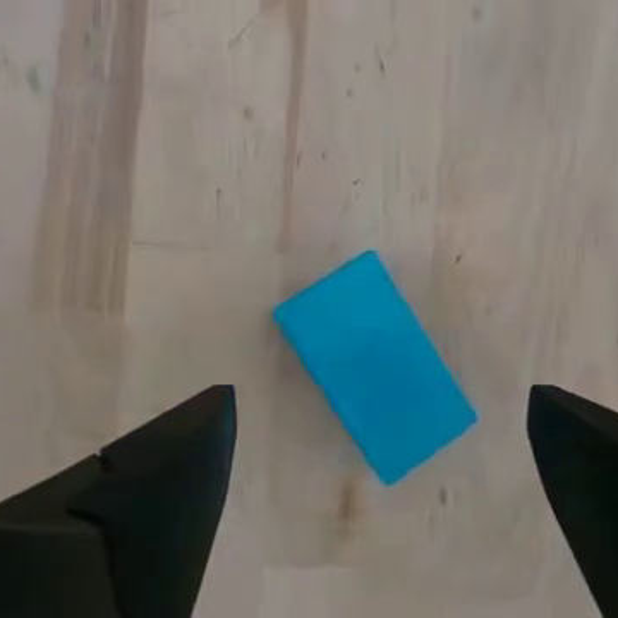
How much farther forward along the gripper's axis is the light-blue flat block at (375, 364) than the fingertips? about 5.0 centimetres
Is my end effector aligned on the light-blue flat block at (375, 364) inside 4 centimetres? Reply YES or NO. YES
